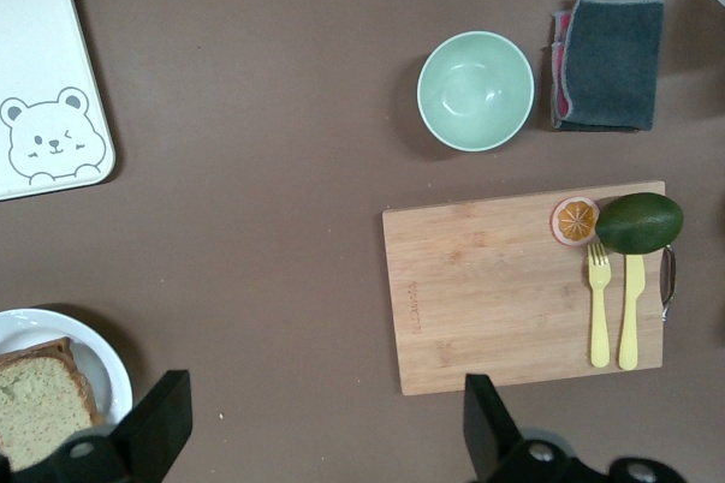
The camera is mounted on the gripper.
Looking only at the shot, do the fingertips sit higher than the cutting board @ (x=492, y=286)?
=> Nope.
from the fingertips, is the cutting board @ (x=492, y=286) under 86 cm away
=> Yep.
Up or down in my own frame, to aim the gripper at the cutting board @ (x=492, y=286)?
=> down
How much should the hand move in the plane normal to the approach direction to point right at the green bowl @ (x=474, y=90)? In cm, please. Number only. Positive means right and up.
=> 13.8, 15.7
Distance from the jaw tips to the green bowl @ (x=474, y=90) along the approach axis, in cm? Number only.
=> 37.0
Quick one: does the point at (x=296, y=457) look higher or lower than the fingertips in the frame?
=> Lower.
